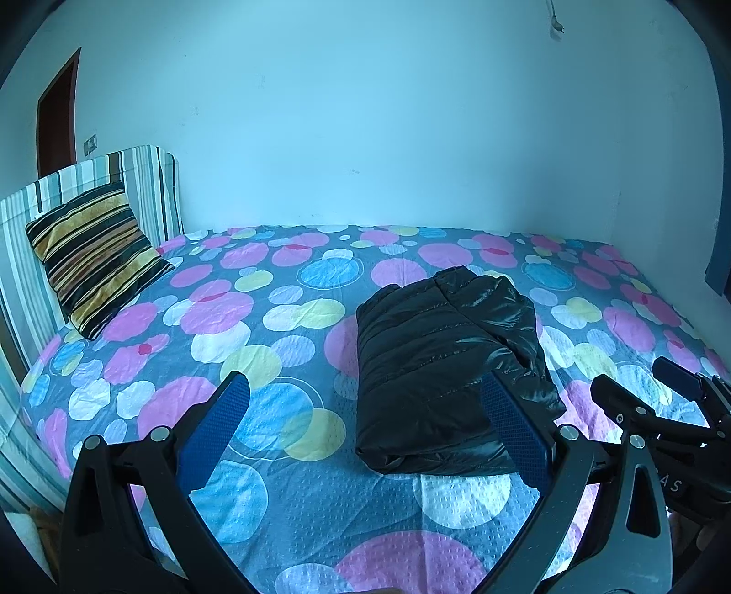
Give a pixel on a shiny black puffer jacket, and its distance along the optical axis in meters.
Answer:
(445, 370), 0.24 m
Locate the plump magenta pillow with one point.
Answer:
I don't see any plump magenta pillow in this image.
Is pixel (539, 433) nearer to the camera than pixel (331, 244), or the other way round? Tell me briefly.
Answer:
Should be pixel (539, 433).
